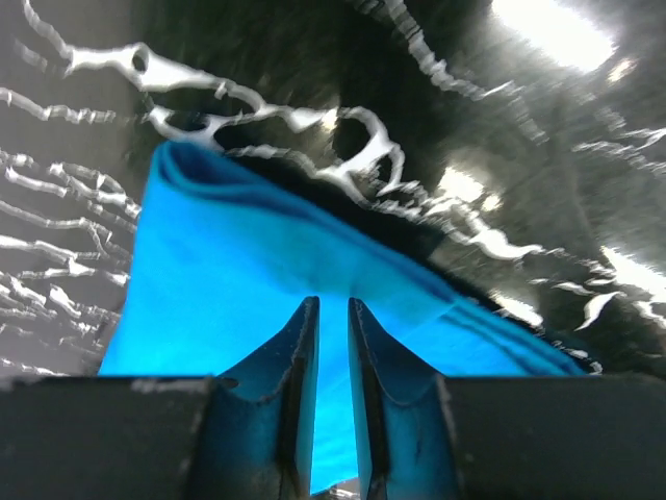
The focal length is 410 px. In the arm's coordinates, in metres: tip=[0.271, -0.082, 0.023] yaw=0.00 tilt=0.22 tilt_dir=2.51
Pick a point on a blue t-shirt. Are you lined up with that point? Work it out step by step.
Blue t-shirt: pixel (230, 282)
Spot straight below the gripper: (337, 285)
Error right in the image: about -0.045 m
Error up in the image: about -0.006 m
Image right, in the arm's axes = (cos(yaw), sin(yaw)) = (cos(0.00), sin(0.00)) = (1.000, 0.000)
Image up, in the arm's axes = (-sin(yaw), cos(yaw)) = (0.000, 1.000)
Move = error right * image right + error up * image up = -0.045 * (1.000, 0.000) + (-0.006) * (0.000, 1.000) = (-0.045, -0.006) m
Target = tip + move = (0.271, -0.082) + (-0.045, -0.006) = (0.226, -0.088) m
Length of the move = sqrt((-0.045)^2 + (-0.006)^2) = 0.045 m
Lined up (within 0.02 m)? 0.045 >= 0.02, so no
